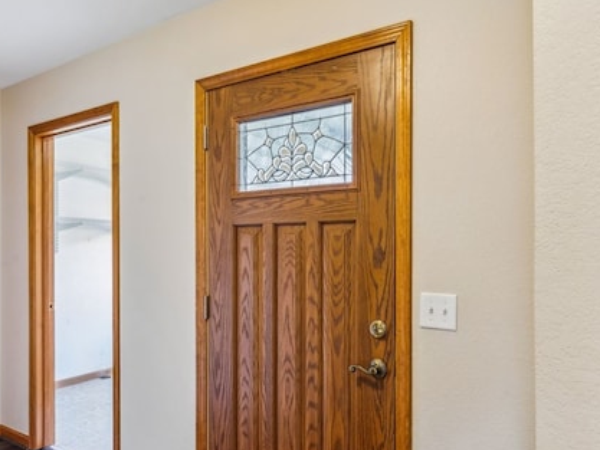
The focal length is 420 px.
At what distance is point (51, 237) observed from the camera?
296 centimetres

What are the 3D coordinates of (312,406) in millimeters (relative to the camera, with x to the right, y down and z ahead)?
(54, 748, 1685)

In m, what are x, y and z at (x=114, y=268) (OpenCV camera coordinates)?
(-1.05, 0.25, 2.41)

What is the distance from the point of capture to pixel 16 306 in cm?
299

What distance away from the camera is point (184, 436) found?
2.05 metres

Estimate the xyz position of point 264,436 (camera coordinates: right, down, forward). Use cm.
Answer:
(-16, 93, 179)

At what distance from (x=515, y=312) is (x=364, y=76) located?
3.31 feet

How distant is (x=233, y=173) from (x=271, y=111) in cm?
33

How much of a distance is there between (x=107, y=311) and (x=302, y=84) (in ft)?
12.9

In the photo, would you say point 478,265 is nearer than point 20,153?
Yes

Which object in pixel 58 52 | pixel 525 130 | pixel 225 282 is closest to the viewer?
pixel 525 130

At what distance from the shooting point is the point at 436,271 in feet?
4.87

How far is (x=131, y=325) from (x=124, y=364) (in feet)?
0.75

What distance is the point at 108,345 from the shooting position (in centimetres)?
469

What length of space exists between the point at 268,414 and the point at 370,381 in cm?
52

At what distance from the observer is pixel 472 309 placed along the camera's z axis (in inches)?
55.6

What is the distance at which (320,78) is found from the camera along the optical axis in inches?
69.3

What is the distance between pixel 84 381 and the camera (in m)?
4.43

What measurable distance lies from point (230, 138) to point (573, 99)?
1.53m

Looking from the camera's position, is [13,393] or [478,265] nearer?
[478,265]

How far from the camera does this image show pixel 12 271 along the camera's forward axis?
3.05 m

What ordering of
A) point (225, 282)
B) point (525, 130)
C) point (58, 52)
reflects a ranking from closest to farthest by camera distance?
point (525, 130) < point (225, 282) < point (58, 52)
